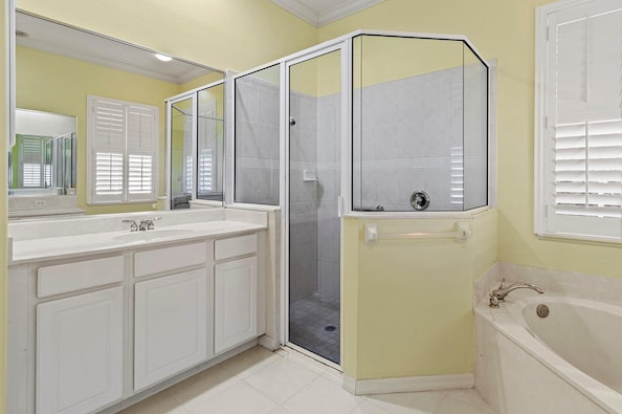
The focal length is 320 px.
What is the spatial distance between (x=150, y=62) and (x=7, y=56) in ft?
4.00

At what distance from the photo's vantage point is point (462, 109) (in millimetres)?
2289

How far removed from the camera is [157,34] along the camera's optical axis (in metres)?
2.16

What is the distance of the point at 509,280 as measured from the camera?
224 cm

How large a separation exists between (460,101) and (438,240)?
45.2 inches

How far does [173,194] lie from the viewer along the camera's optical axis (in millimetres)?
2297

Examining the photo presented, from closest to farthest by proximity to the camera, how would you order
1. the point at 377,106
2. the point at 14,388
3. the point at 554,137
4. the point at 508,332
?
1. the point at 14,388
2. the point at 508,332
3. the point at 554,137
4. the point at 377,106

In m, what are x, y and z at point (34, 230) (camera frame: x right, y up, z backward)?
(-1.45, -0.12, -1.71)

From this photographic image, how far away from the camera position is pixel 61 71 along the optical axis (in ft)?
5.87

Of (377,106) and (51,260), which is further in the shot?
(377,106)

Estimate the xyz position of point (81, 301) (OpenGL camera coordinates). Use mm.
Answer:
(-1045, -429, -1487)

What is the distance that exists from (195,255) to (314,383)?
1.05 m

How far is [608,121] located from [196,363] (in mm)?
2836

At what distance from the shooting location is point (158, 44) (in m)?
2.16

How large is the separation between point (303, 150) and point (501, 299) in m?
1.63

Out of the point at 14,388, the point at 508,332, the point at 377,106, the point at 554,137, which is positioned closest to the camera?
the point at 14,388

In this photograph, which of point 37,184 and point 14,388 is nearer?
point 14,388

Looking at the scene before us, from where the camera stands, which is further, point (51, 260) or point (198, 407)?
point (198, 407)

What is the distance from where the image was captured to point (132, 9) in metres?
2.03

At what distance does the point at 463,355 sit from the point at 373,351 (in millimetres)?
540

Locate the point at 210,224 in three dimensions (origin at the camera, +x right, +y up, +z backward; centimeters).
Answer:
(-73, -13, -236)

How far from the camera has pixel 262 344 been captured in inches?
92.9

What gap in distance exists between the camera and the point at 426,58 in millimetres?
2349
